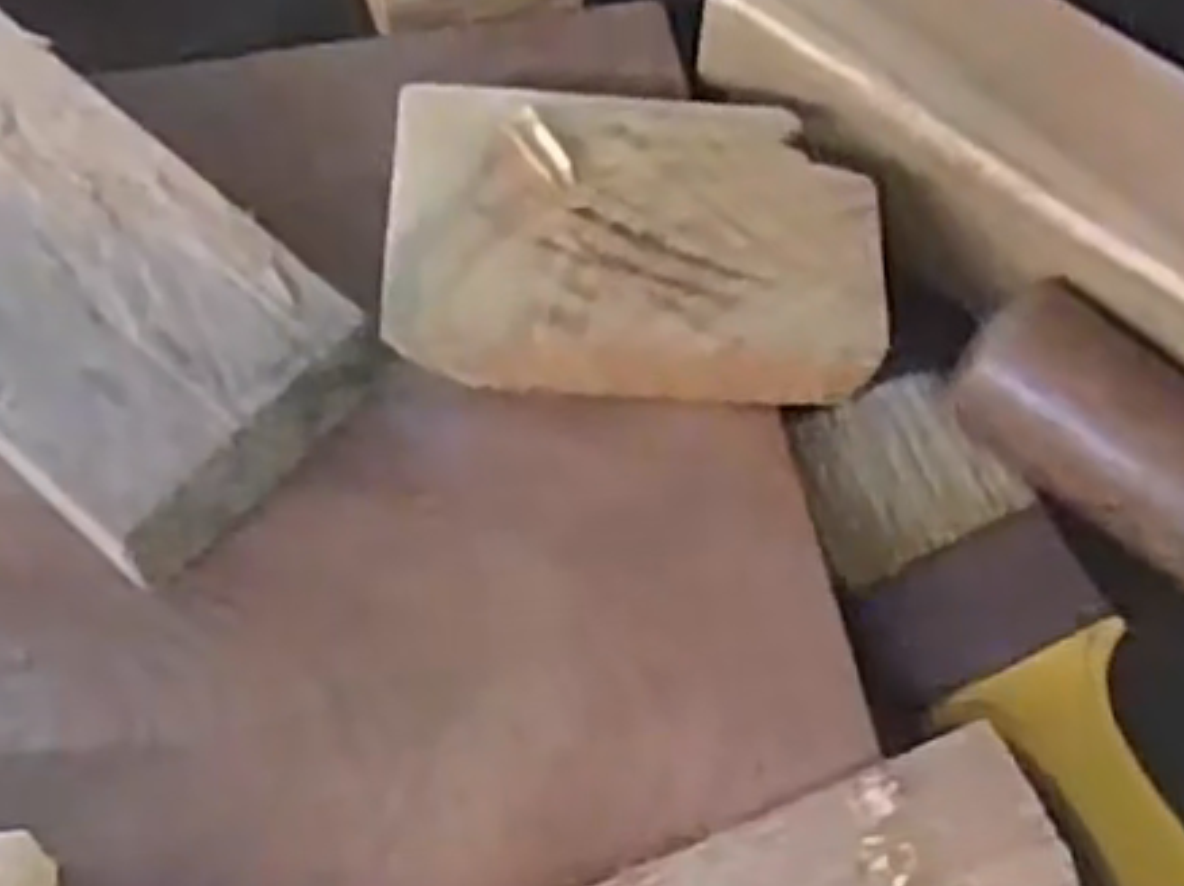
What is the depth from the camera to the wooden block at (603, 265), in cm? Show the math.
Edge pixels: (385, 232), (884, 265)
Actual span across the line of sight ≈ 9.8 cm
Apparent span = √((884 − 385)² + (265 − 232)²) = 500 px
Focal length ≈ 1670 px
Depth = focal length × actual span ÷ apparent span = 1670 × 9.8 ÷ 500 = 32.7 cm
